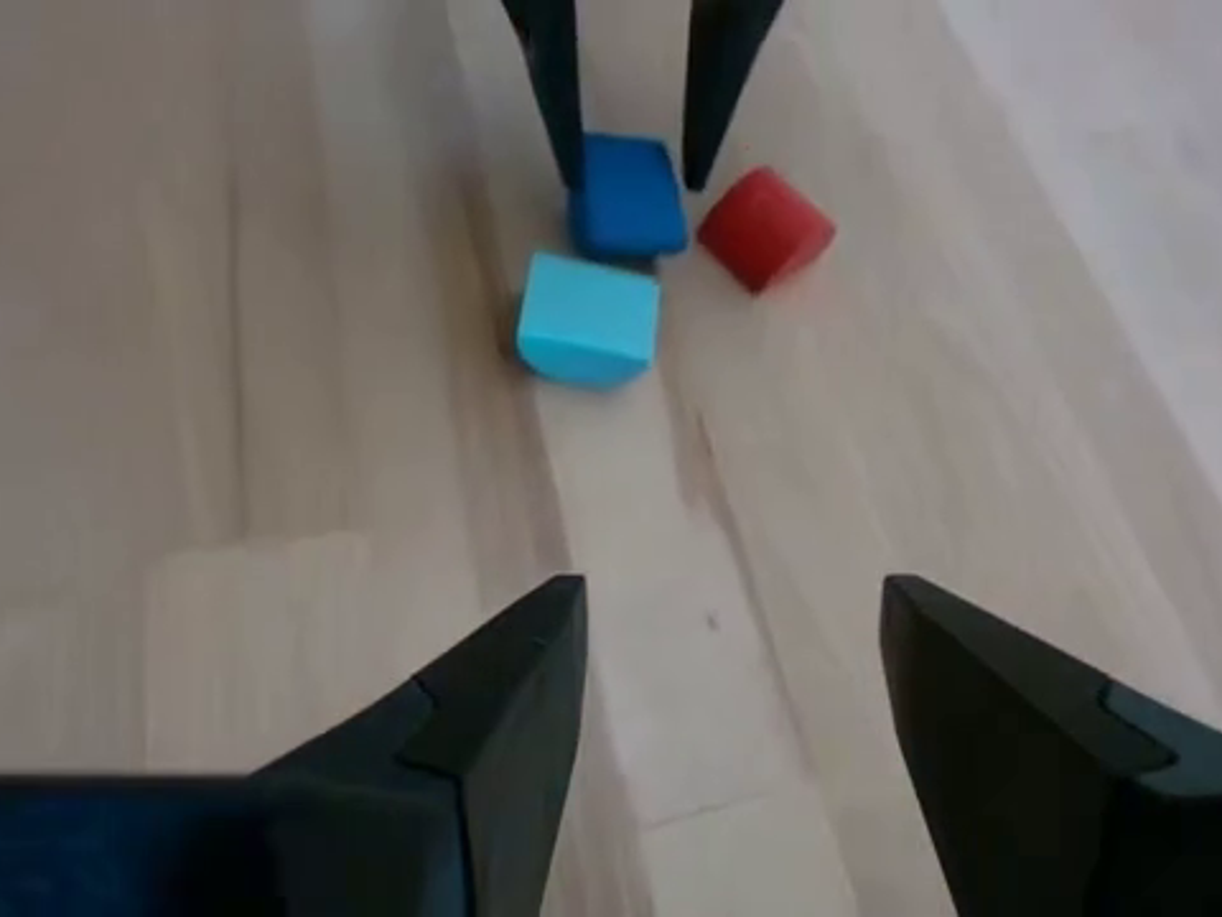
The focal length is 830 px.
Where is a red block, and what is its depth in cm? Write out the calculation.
Position in the image: (767, 230)
Opposite edges: (726, 192), (800, 266)
Span in the image = √((800 − 726)² + (266 − 192)²) = 105 px
Physical span ≈ 3.3 cm
Distance = focal length × physical span ÷ span in the image = 830 × 3.3 ÷ 105 = 26.1 cm
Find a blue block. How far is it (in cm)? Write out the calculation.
Position in the image: (586, 327)
Opposite edges: (520, 310), (654, 340)
Span in the image = √((654 − 520)² + (340 − 310)²) = 137 px
Physical span ≈ 3.6 cm
Distance = focal length × physical span ÷ span in the image = 830 × 3.6 ÷ 137 = 21.8 cm
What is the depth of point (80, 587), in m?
0.172
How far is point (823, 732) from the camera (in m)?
0.207
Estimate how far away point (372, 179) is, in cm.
24.3
